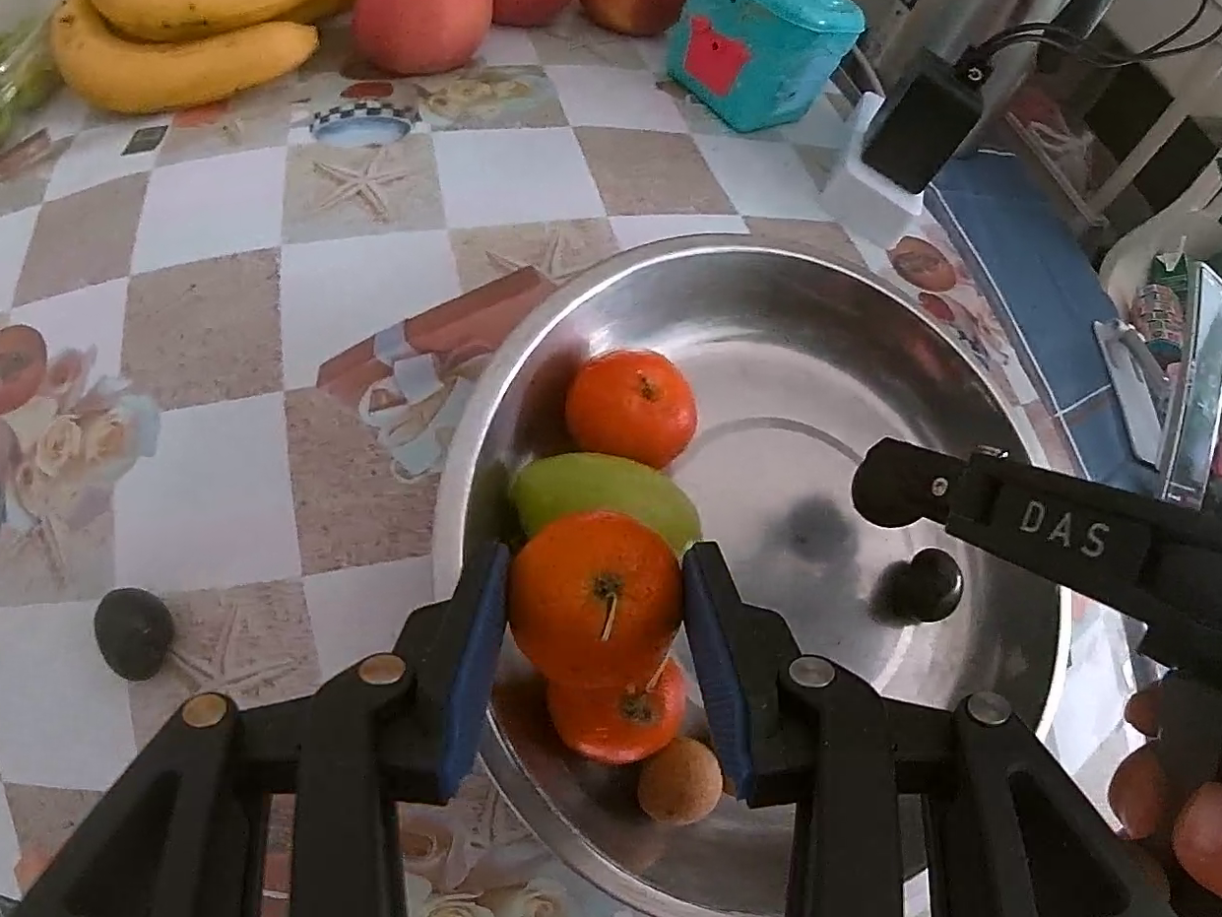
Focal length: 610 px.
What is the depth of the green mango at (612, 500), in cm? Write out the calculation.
Real size ≈ 5.2 cm
Opposite edges: (509, 489), (696, 510)
Size in pixels = √((696 - 509)² + (510 - 489)²) = 188 px
Distance = focal length × real size / size in pixels = 610 × 5.2 / 188 = 16.9 cm
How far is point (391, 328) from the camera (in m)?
0.204
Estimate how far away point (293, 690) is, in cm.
14.5
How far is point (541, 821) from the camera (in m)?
0.117
